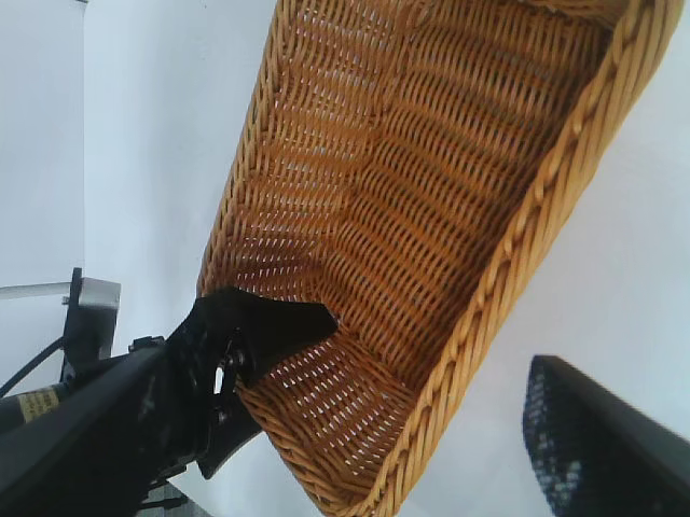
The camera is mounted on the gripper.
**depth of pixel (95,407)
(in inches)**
3.6 inches.

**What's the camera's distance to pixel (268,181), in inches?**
12.8 inches.

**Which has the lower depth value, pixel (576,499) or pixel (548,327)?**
Pixel (576,499).

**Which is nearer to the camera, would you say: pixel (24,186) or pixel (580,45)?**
Pixel (580,45).

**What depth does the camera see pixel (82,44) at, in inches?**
27.1 inches.

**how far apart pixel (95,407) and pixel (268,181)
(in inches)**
9.6 inches.

